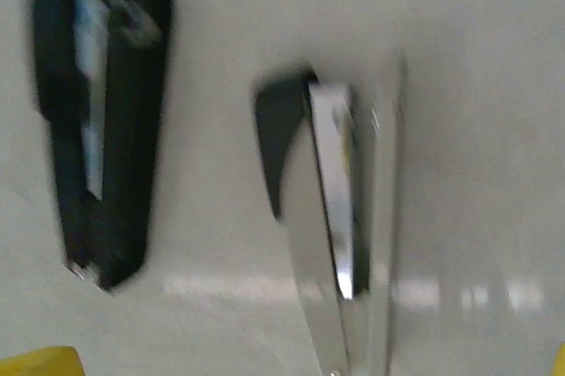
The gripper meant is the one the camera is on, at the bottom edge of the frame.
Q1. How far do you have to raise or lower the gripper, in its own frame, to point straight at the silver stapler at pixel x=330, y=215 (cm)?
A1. Down: 3.0 cm.

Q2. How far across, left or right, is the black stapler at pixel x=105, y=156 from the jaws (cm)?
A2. Left: 9.9 cm.

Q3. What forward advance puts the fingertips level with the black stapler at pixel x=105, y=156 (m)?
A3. About 0.141 m.

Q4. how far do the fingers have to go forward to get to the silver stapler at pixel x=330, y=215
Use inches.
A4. About 4.6 in.

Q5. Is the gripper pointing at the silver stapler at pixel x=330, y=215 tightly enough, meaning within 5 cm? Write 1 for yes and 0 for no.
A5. 1

